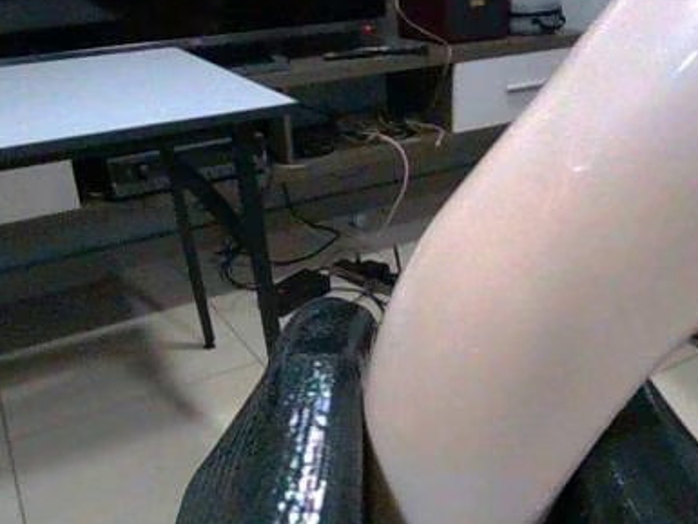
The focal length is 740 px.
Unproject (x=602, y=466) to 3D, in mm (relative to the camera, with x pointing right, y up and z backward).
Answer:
(21, -17, -61)

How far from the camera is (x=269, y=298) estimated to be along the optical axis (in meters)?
0.98

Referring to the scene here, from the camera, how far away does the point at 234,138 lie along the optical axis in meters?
0.91

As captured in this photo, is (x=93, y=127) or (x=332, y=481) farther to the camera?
(x=93, y=127)

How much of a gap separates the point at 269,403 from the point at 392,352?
0.01 m

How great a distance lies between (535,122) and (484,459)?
2.9cm

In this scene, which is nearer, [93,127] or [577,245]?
[577,245]

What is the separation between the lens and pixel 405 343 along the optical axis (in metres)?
0.07

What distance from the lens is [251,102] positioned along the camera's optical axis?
89.5 cm

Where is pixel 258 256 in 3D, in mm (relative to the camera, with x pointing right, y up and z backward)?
(-117, 8, -966)

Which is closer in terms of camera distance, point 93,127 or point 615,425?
point 615,425

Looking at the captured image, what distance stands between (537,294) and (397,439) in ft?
0.06

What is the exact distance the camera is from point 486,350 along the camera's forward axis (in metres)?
0.06

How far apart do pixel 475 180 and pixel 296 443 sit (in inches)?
1.08

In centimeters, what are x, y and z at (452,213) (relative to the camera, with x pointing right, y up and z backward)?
(0.9, 0.4, -6.6)

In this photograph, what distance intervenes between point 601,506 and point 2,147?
83.2 centimetres

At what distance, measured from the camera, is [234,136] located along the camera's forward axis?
905mm

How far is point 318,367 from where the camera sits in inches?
2.73

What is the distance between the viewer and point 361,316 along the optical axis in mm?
78

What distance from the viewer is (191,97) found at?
36.58 inches
